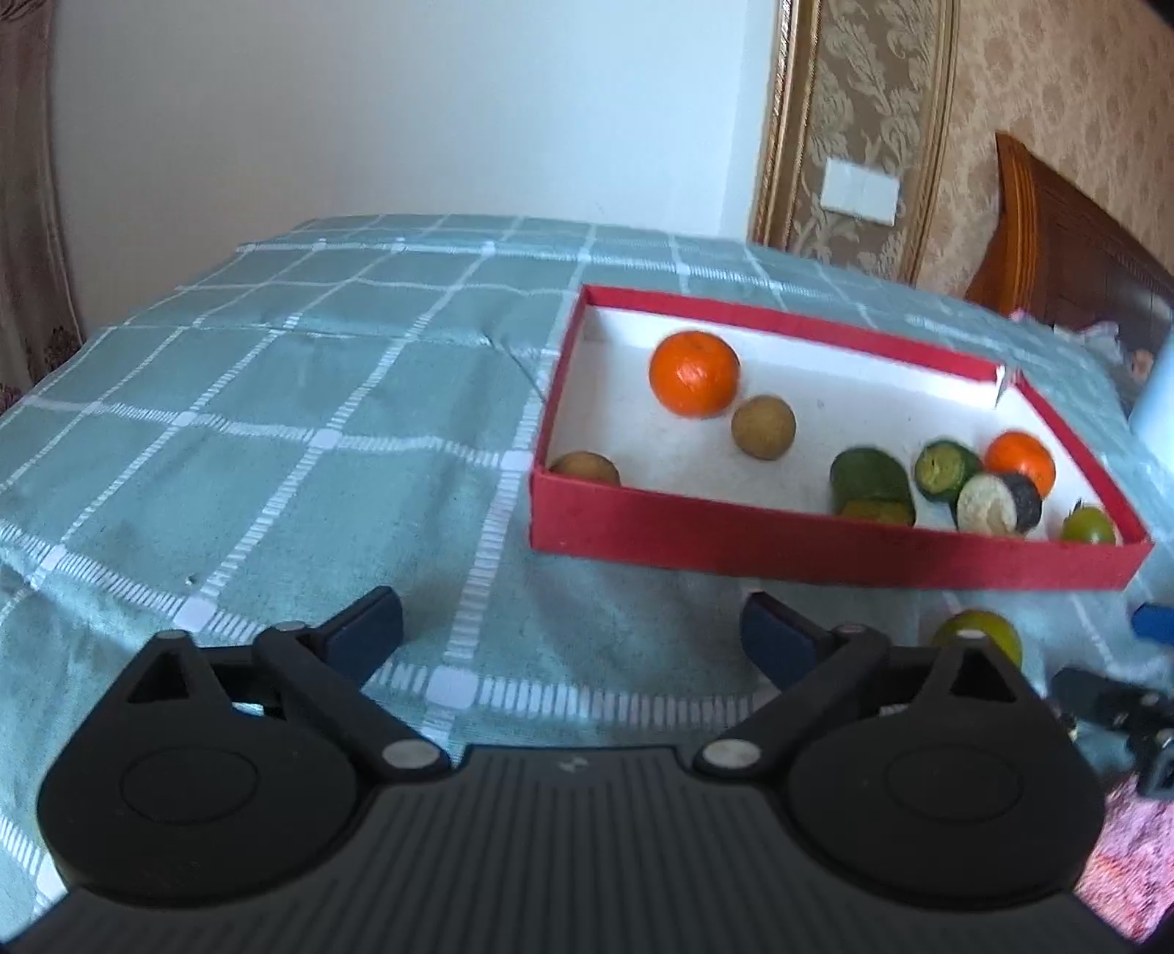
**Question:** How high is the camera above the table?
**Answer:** 13.5 cm

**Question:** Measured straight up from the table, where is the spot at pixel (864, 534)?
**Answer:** 2.9 cm

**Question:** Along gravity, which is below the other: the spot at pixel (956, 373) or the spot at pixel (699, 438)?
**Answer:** the spot at pixel (699, 438)

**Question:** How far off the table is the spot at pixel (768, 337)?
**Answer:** 1.9 cm

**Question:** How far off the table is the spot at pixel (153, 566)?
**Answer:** 0.0 cm

